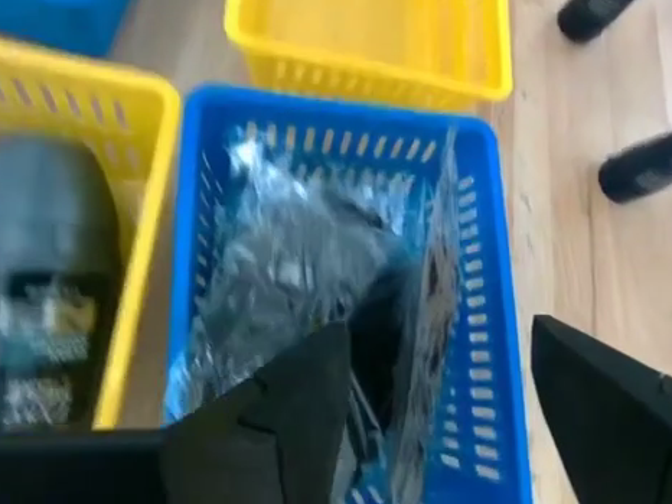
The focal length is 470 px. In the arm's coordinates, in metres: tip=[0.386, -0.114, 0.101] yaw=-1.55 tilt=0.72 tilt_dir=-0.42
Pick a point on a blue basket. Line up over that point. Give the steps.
Blue basket: pixel (392, 137)
Where the gripper would land: (374, 348)
Offset right in the picture ≈ 0.007 m
Offset up in the picture ≈ 0.080 m
Picture right, in the arm's axes = (cos(yaw), sin(yaw)) = (cos(-1.55), sin(-1.55)) = (0.021, -1.000)
Picture up, in the arm's axes = (-sin(yaw), cos(yaw)) = (1.000, 0.021)
Move = offset right × picture right + offset up × picture up = 0.007 × (0.021, -1.000) + 0.080 × (1.000, 0.021) = (0.080, -0.005) m
Goal = tip + move = (0.386, -0.114) + (0.080, -0.005) = (0.466, -0.119) m
Distance to move = √(0.080² + (-0.005)²) = 0.080 m
Already lined up (within 0.02 m)? 0.080 ≥ 0.02, so no
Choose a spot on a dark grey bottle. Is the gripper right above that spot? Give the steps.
Dark grey bottle: pixel (33, 257)
Where the gripper would land: (374, 348)
Offset right in the picture ≈ -0.103 m
Offset up in the picture ≈ 0.023 m
Picture right, in the arm's axes = (cos(yaw), sin(yaw)) = (cos(-1.55), sin(-1.55)) = (0.021, -1.000)
Picture up, in the arm's axes = (-sin(yaw), cos(yaw)) = (1.000, 0.021)
Move = offset right × picture right + offset up × picture up = -0.103 × (0.021, -1.000) + 0.023 × (1.000, 0.021) = (0.021, 0.103) m
Goal = tip + move = (0.386, -0.114) + (0.021, 0.103) = (0.407, -0.011) m
Distance to move = √(0.021² + 0.103²) = 0.105 m
Lined up (within 0.02 m)? 0.105 ≥ 0.02, so no
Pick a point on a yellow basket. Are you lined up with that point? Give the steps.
Yellow basket: pixel (401, 45)
Where the gripper would land: (374, 348)
Offset right in the picture ≈ 0.027 m
Offset up in the picture ≈ 0.162 m
Picture right, in the arm's axes = (cos(yaw), sin(yaw)) = (cos(-1.55), sin(-1.55)) = (0.021, -1.000)
Picture up, in the arm's axes = (-sin(yaw), cos(yaw)) = (1.000, 0.021)
Move = offset right × picture right + offset up × picture up = 0.027 × (0.021, -1.000) + 0.162 × (1.000, 0.021) = (0.163, -0.024) m
Goal = tip + move = (0.386, -0.114) + (0.163, -0.024) = (0.549, -0.138) m
Distance to move = √(0.163² + (-0.024)²) = 0.165 m
Lined up (within 0.02 m)? 0.165 ≥ 0.02, so no
